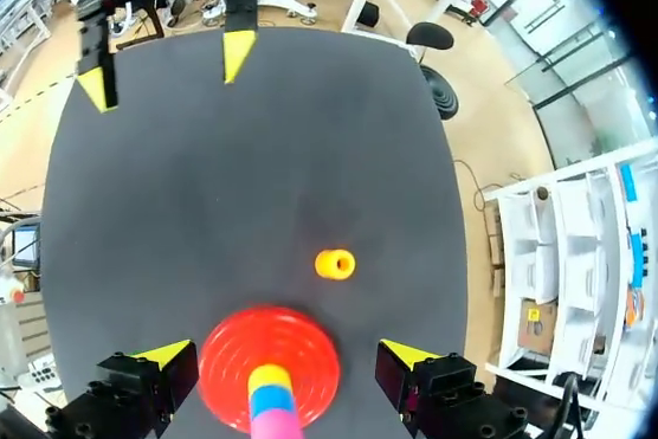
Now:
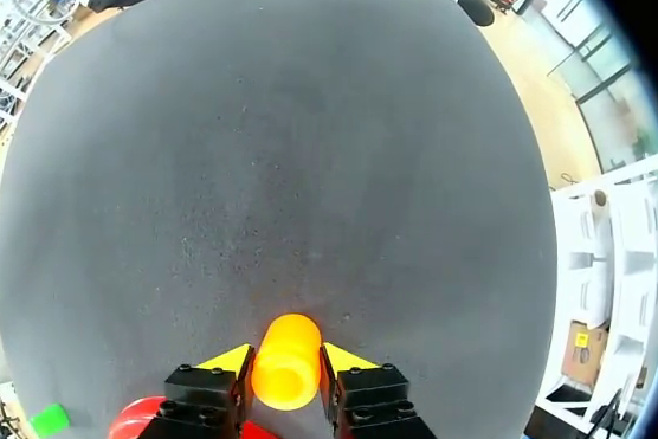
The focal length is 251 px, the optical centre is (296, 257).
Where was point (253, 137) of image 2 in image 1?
[305, 168]
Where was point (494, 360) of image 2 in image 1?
[425, 279]
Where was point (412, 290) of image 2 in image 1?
[378, 240]
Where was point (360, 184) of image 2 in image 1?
[354, 193]
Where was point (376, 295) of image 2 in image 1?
[363, 242]
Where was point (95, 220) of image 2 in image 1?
[202, 205]
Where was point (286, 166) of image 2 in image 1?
[322, 184]
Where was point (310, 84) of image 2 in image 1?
[330, 141]
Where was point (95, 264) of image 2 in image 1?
[203, 232]
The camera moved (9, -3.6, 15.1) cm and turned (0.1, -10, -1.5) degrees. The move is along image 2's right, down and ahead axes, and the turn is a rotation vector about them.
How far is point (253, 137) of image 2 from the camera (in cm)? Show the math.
In image 1: (305, 168)
Lens distortion: too large to triangulate
Estimated depth ≈ 13.6 cm
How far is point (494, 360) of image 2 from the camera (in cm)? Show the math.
In image 1: (425, 279)
Lens distortion: too large to triangulate
Estimated depth ≈ 12.2 cm
